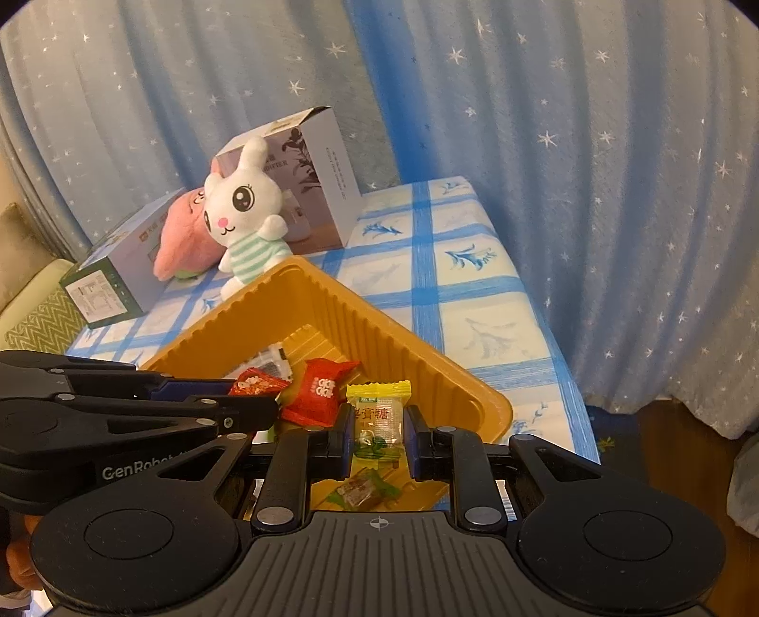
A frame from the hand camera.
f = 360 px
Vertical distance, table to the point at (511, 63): 7.7 inches
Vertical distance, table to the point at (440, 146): 2.0 inches
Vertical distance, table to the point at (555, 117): 4.1 inches
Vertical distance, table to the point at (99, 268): 4.5 inches
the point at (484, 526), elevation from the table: 6.5 inches
